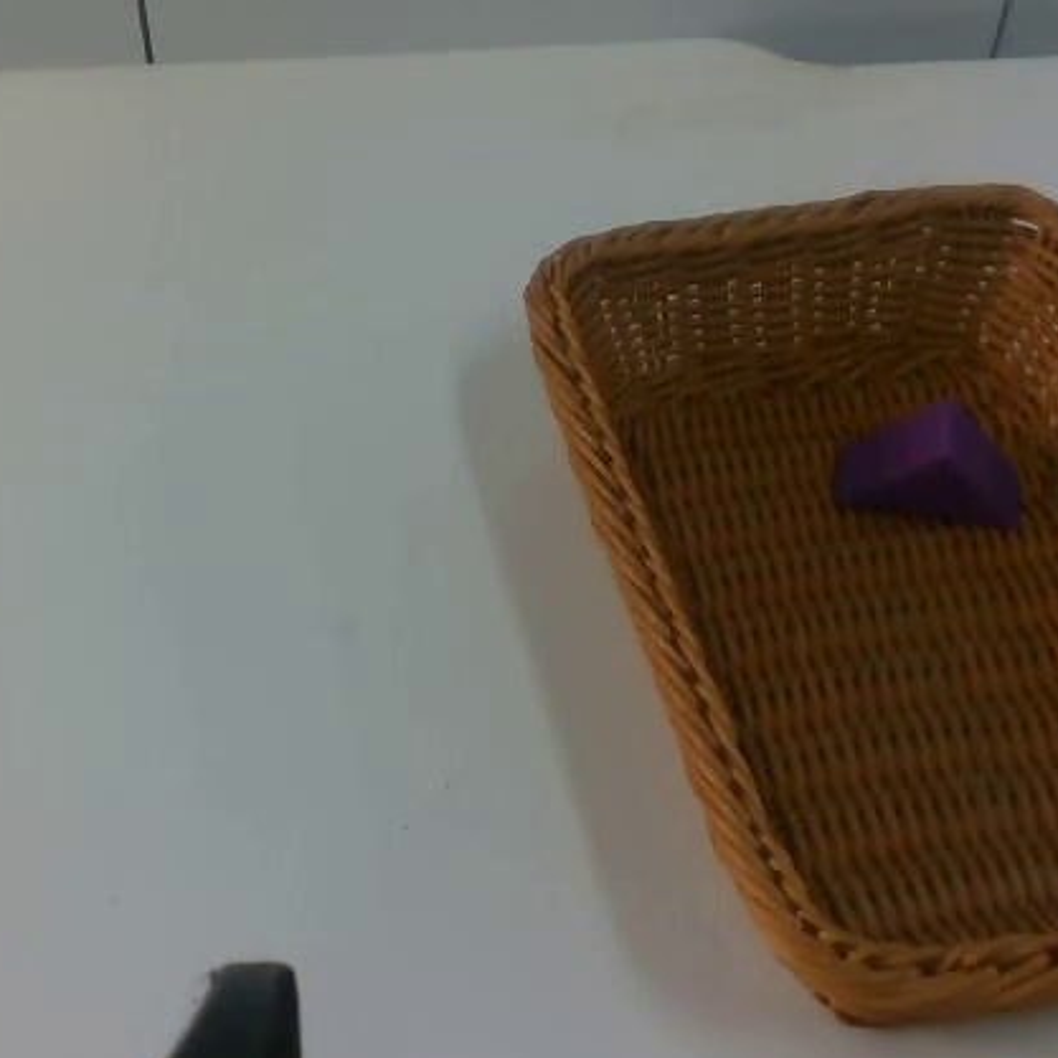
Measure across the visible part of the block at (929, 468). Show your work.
Actual span ≈ 3.9 cm
Edge pixels: (924, 521), (937, 403)
Apparent span = √((937 − 924)² + (521 − 403)²) = 119 px
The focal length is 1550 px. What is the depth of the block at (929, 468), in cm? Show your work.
Distance from the camera = focal length × actual span / apparent span = 1550 × 3.9 / 119 = 50.8 cm
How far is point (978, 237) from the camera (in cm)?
55.8
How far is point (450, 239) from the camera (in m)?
0.661
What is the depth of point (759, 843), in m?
0.395
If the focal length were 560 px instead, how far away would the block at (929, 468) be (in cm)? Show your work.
Distance from the camera = focal length × actual span / apparent span = 560 × 3.9 / 119 = 18.4 cm
